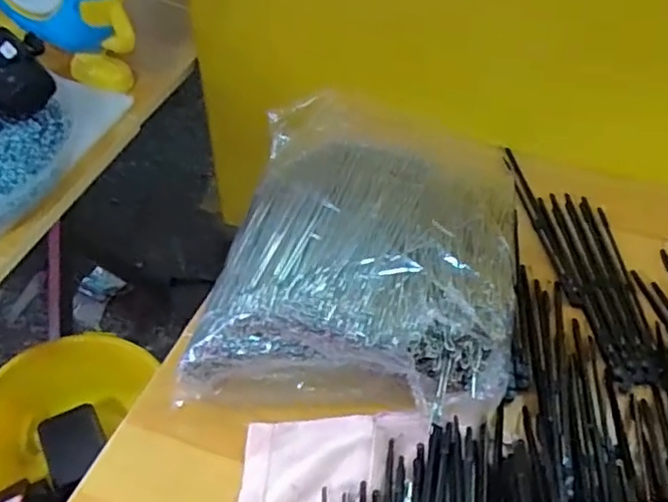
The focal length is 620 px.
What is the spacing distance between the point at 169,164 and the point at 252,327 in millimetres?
934

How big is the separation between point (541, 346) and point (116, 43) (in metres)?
0.46

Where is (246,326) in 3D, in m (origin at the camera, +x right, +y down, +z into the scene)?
(-0.052, 0.045, 0.369)

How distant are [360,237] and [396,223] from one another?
0.03 meters

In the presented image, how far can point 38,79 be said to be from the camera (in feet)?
1.66

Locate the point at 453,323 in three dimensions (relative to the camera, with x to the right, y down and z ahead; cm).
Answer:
(7.3, 4.4, 37.5)

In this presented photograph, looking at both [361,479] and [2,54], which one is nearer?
[361,479]

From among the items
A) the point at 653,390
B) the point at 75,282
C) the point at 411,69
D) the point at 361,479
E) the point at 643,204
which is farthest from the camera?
the point at 75,282

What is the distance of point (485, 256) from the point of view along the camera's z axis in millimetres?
428

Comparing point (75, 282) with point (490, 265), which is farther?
point (75, 282)

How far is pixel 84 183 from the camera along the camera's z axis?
0.54 meters

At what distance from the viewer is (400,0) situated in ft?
1.83

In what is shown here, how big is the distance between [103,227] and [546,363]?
3.067ft

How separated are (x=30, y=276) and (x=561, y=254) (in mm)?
933

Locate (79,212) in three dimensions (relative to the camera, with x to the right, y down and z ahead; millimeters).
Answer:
(-453, -69, 1103)

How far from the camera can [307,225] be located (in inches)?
16.30

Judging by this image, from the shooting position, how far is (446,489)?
13.24 inches

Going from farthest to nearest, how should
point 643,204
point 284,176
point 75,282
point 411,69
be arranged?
point 75,282
point 411,69
point 643,204
point 284,176

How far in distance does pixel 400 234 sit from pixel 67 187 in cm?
29.4

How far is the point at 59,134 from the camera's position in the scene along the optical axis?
1.758ft

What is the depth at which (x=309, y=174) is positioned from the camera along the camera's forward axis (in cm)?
45.6

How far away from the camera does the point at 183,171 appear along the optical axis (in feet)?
4.11
